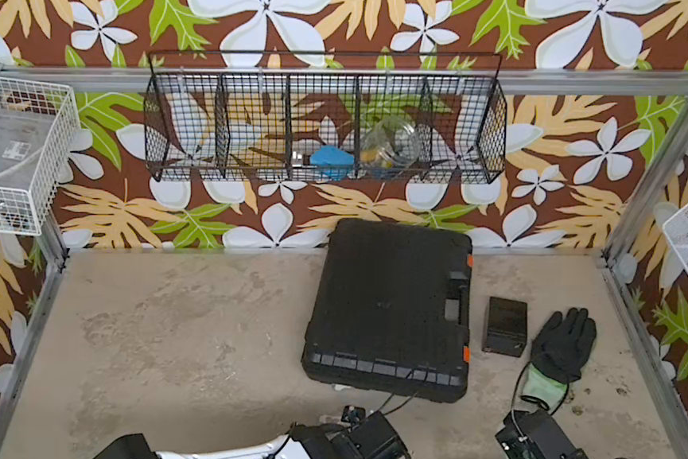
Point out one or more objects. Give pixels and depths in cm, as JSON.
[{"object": "black wire basket", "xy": [291, 118], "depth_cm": 98.8}, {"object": "small black box", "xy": [505, 333], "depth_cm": 104.9}, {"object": "black work glove", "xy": [559, 351], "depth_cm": 105.5}, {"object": "black plastic tool case", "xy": [391, 294], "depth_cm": 108.5}, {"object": "blue object in basket", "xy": [332, 162], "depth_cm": 95.5}]
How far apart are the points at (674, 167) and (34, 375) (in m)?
1.219
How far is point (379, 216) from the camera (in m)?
1.196
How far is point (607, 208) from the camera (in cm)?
118.7
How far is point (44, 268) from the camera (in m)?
1.233
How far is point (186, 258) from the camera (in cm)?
123.9
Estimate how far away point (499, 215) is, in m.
1.199
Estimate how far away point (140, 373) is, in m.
1.039
